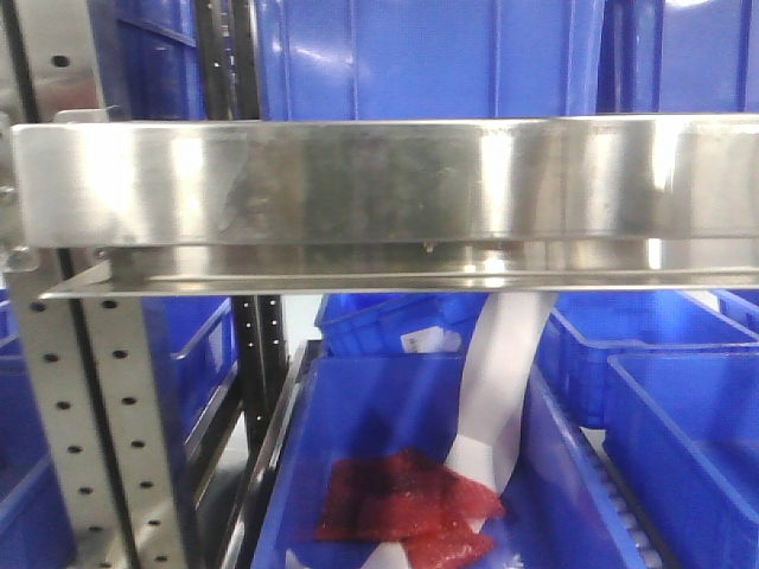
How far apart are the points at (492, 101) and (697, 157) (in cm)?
27.0
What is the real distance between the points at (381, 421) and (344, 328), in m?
0.164
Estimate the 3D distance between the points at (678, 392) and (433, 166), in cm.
83.3
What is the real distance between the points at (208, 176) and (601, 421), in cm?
92.2
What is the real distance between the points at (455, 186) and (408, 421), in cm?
69.4
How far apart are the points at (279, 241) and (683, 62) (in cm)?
60.0
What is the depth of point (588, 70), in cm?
55.9
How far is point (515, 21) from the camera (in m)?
0.544
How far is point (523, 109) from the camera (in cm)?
56.2
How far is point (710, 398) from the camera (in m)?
0.968
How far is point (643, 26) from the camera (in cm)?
67.7
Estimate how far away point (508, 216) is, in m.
0.326
